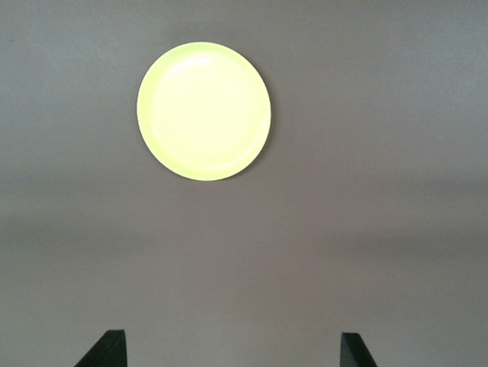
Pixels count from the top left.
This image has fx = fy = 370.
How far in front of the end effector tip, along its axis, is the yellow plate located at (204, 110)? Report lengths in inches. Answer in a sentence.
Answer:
The forward offset of the yellow plate located at (204, 110) from the gripper's fingertips along the approach axis is 14.6 inches.
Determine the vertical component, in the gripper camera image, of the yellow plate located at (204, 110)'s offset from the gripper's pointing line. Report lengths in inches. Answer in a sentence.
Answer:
On the wrist cam picture, the yellow plate located at (204, 110) is away from where the fingers aim, vertically, by 6.1 inches up.
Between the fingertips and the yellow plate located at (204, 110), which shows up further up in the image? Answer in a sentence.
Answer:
The yellow plate located at (204, 110) is further up in the image.
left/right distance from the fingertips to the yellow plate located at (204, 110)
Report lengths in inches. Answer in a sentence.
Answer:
To be in line with the yellow plate located at (204, 110), the fingertips should slide 2.6 inches to the left.
